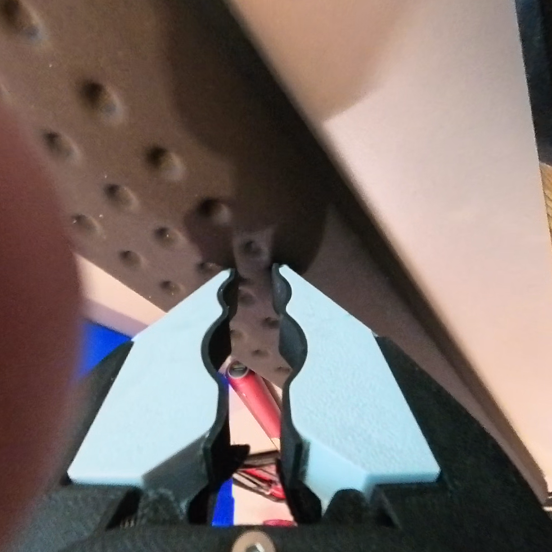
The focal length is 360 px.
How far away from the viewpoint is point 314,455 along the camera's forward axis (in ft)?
0.216

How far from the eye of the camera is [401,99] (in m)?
0.122

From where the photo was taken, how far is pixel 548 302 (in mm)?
193

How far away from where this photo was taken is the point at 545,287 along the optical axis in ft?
0.607

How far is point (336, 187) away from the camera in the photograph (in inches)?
5.14

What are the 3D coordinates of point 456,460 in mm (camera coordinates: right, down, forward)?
(32, 34, 64)

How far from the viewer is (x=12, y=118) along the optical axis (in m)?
0.101

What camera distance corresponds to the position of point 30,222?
6.6cm

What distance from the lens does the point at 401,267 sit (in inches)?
6.59

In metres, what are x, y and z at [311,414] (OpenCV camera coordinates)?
(0.007, 0.029, 0.072)

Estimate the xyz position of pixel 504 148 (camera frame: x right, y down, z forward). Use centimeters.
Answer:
(7.9, -4.3, 13.5)

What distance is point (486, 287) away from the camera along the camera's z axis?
184 millimetres

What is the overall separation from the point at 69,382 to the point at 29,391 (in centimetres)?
1.4
